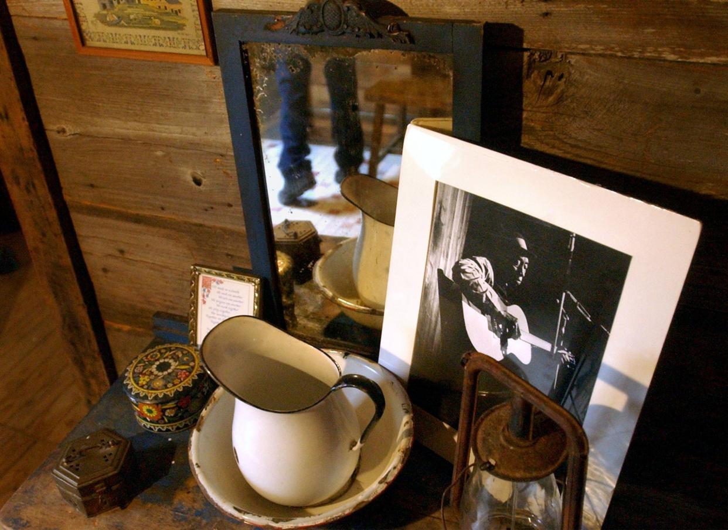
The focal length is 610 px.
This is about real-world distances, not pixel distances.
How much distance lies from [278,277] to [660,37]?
58 centimetres

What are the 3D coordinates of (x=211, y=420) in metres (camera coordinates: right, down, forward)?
(-0.19, 0.20, 0.77)

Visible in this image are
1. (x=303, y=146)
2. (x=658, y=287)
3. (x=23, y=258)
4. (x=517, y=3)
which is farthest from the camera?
(x=23, y=258)

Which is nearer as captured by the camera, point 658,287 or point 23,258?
point 658,287

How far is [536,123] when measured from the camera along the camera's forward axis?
0.69m

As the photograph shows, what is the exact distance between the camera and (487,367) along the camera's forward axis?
0.52 meters

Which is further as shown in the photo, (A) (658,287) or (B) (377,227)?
(B) (377,227)

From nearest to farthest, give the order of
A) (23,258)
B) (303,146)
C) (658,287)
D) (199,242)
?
(658,287) → (303,146) → (199,242) → (23,258)

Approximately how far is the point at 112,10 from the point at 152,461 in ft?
2.03

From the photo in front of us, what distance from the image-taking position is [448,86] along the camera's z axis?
2.15 ft

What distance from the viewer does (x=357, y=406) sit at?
82 cm

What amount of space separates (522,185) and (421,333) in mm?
243

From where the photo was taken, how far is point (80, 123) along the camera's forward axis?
3.22 feet

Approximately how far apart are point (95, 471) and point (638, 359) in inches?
25.2

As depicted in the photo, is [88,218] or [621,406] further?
[88,218]

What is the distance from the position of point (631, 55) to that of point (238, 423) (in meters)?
0.58

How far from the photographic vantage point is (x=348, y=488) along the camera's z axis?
2.42 ft

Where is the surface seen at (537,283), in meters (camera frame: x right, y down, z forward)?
(0.18, 0.02, 0.63)

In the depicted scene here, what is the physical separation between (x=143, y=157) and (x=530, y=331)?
667 mm

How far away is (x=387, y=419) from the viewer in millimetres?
786

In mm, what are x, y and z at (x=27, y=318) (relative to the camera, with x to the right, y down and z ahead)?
(-1241, 197, 2238)

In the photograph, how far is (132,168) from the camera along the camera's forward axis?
99 centimetres

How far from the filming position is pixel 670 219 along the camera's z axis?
1.68ft
